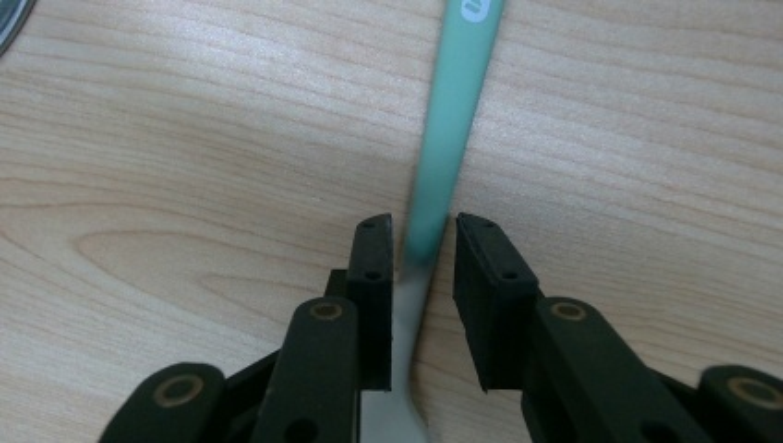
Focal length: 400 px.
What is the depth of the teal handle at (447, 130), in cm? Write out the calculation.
Actual size ≈ 1.1 cm
Edges: (426, 125), (467, 136)
Apparent size = sqrt((467 - 426)^2 + (136 - 125)^2) = 42 px
Distance from the camera = focal length * actual size / apparent size = 400 * 1.1 / 42 = 10.5 cm
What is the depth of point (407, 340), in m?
0.119
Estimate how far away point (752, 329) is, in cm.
11.7
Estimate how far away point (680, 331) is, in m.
0.118
